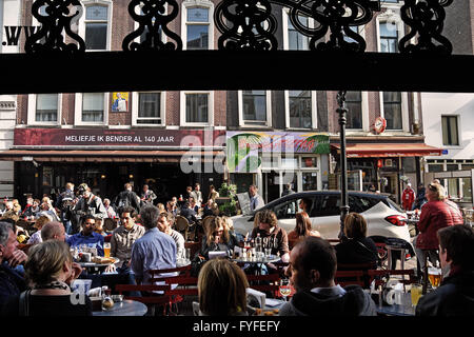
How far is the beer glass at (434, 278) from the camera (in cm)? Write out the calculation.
Endpoints: (433, 267), (434, 288)
Actual size ≈ 20.5 cm
Apparent size = √((434 − 433)² + (288 − 267)²) = 21 px
Focal length ≈ 340 px
Depth = focal length × actual size / apparent size = 340 × 20.5 / 21 = 331.9 cm
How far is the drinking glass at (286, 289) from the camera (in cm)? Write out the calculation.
Endpoints: (285, 279), (285, 300)
Actual size ≈ 20.7 cm
Apparent size = 300 − 279 = 21 px
Depth = focal length × actual size / apparent size = 340 × 20.7 / 21 = 335.1 cm
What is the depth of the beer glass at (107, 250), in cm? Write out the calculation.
Endpoints: (107, 242), (107, 257)
Actual size ≈ 24.2 cm
Apparent size = 257 − 242 = 15 px
Depth = focal length × actual size / apparent size = 340 × 24.2 / 15 = 548.5 cm
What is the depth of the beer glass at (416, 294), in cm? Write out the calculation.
Endpoints: (416, 285), (415, 306)
Actual size ≈ 18.8 cm
Apparent size = √((416 − 415)² + (306 − 285)²) = 21 px
Depth = focal length × actual size / apparent size = 340 × 18.8 / 21 = 304.4 cm
